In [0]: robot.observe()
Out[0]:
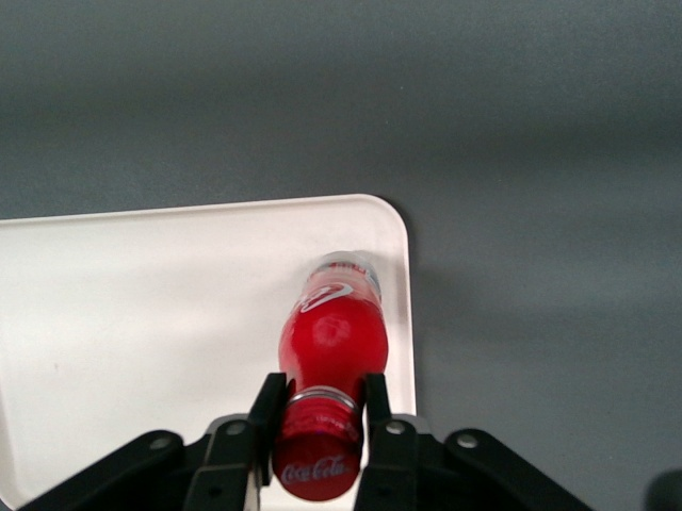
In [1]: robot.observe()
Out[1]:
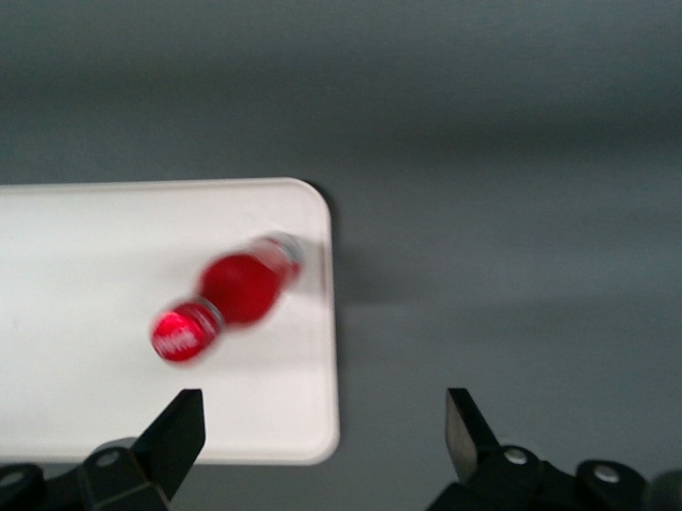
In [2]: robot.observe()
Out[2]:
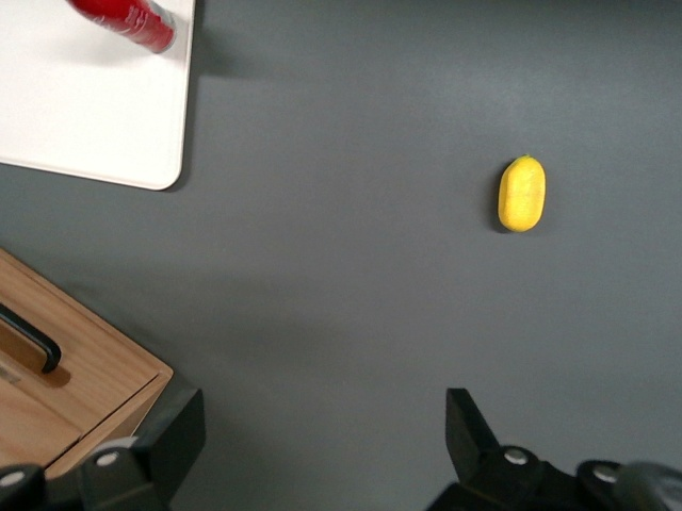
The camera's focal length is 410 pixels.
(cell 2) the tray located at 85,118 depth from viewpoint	52.6 centimeters
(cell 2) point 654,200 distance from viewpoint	49.7 centimeters
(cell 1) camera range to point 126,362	38.8 centimeters
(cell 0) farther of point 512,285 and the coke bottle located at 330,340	point 512,285
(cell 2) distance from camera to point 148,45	48.1 centimeters
